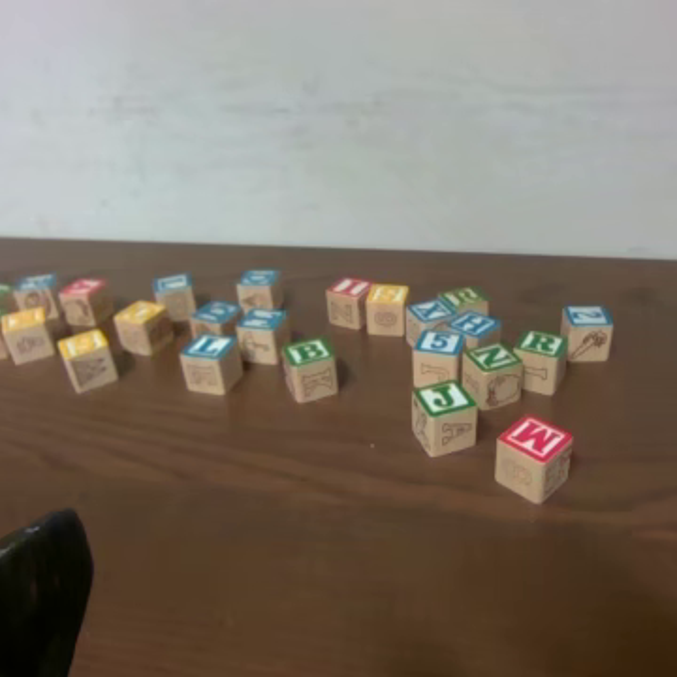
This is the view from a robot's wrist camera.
Q1. I need to center on the blue-edged cube located at (213, 369). Shift left or right?
A1. Left

Q2. Estimate how far from the lens the blue-edged cube located at (213, 369) is. A rough figure will do.
A2. 16 inches

